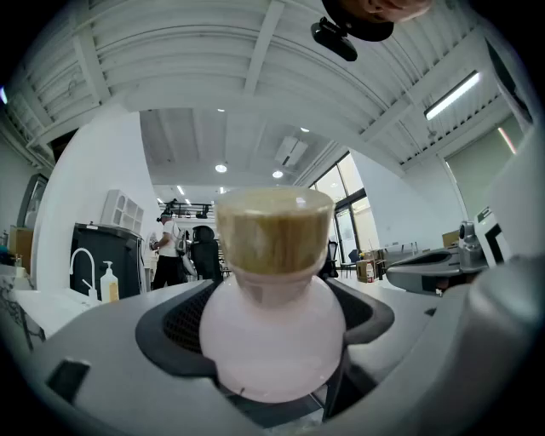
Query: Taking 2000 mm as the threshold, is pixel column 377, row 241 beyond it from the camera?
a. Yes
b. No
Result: a.
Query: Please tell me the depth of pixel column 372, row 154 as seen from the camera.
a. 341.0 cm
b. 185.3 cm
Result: b.
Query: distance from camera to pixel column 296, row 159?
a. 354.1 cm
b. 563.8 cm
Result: b.
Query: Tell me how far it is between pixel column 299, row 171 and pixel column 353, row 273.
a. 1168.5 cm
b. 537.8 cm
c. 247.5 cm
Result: b.
